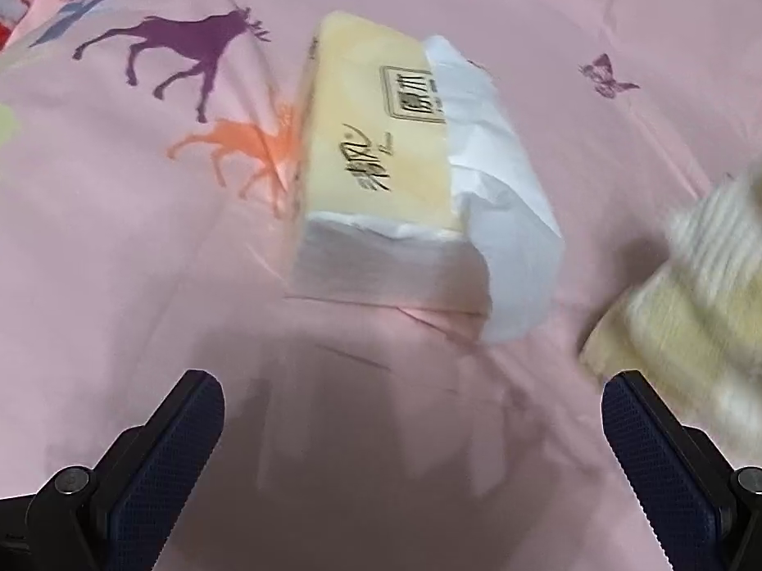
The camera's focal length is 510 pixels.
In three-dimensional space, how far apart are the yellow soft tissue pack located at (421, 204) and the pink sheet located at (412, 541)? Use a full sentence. The segment joining the yellow soft tissue pack located at (421, 204) and the pink sheet located at (412, 541) has a length of 10.8 cm.
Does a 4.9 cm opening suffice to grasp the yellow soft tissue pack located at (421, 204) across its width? No
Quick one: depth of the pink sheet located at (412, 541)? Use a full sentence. The distance from the camera to the pink sheet located at (412, 541) is 13.9 cm.
